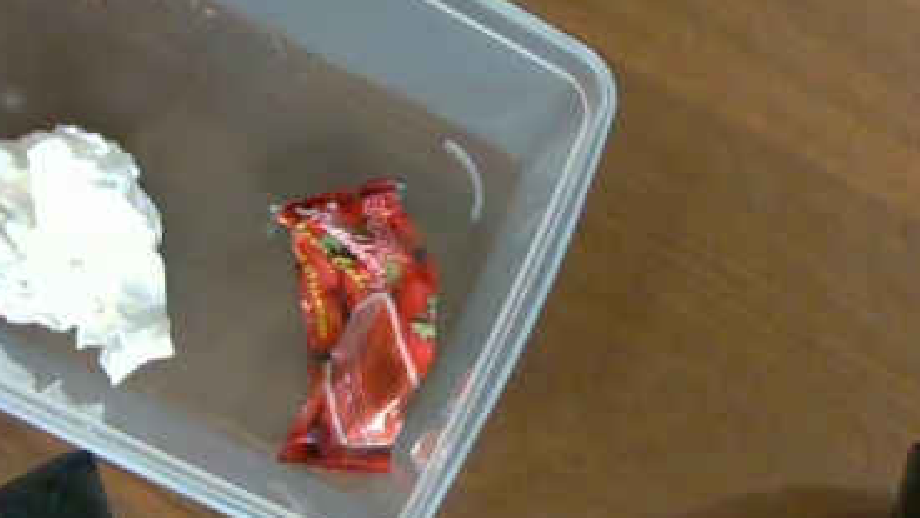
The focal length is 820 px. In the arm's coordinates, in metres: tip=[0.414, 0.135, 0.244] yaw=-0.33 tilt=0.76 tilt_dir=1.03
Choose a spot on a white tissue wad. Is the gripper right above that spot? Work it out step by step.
White tissue wad: pixel (53, 261)
Going straight down, the gripper lands at: (388, 454)
Offset right in the image ≈ -0.125 m
Offset up in the image ≈ 0.067 m
Image right, in the arm's axes = (cos(yaw), sin(yaw)) = (cos(-0.33), sin(-0.33)) = (0.946, -0.324)
Image up, in the arm's axes = (-sin(yaw), cos(yaw)) = (0.324, 0.946)
Move = offset right × image right + offset up × image up = -0.125 × (0.946, -0.324) + 0.067 × (0.324, 0.946) = (-0.097, 0.104) m
New position = tip + move = (0.414, 0.135) + (-0.097, 0.104) = (0.317, 0.239) m
Length of the move = √((-0.097)² + 0.104²) = 0.142 m
Lined up (within 0.02 m)? 0.142 ≥ 0.02, so no
